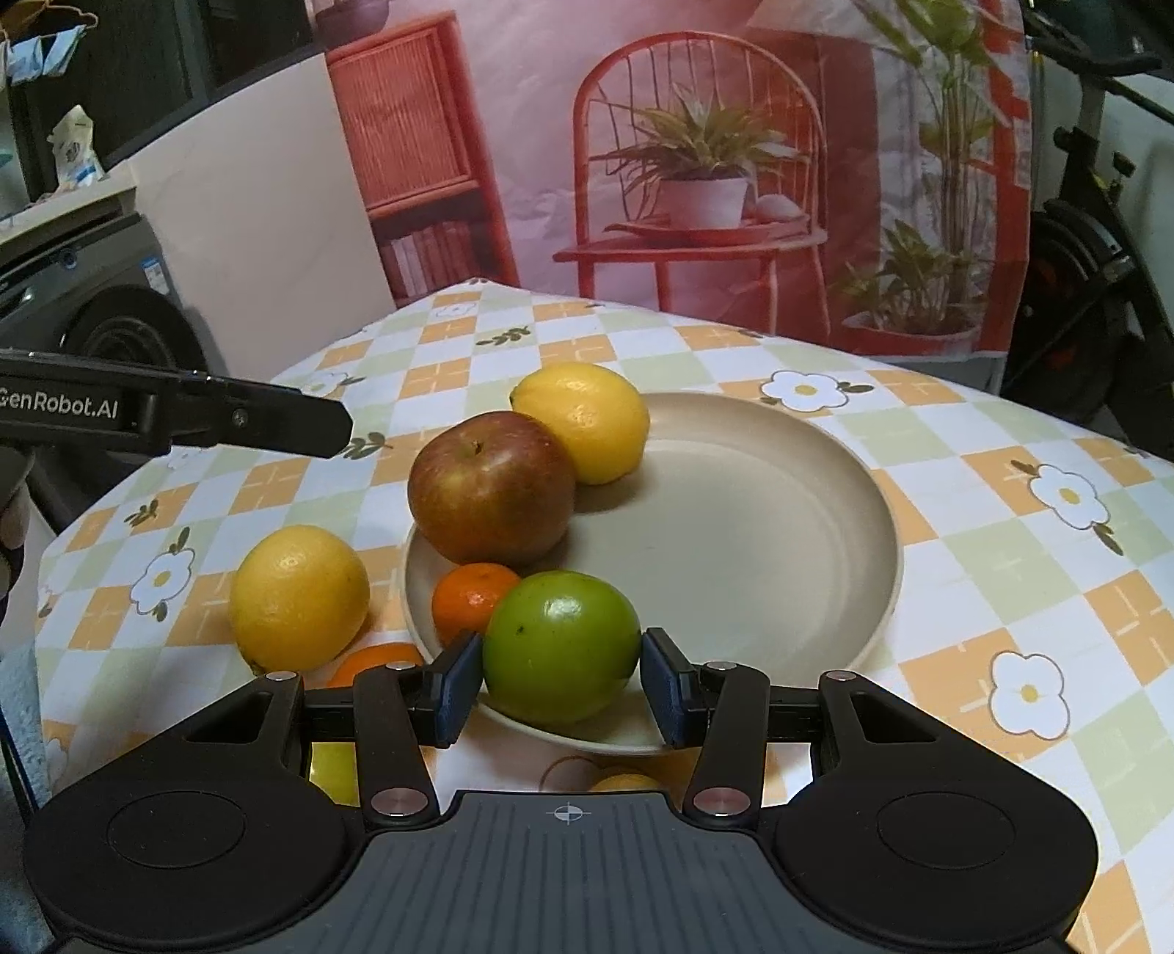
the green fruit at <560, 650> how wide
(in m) about 0.039 metres
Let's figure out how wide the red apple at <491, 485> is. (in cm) about 6.6 centimetres
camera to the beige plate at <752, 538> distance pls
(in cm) about 21.9 centimetres
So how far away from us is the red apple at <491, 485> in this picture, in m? about 0.194 metres
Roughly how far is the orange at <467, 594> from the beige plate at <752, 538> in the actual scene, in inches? about 4.7 inches
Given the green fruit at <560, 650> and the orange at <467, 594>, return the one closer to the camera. the green fruit
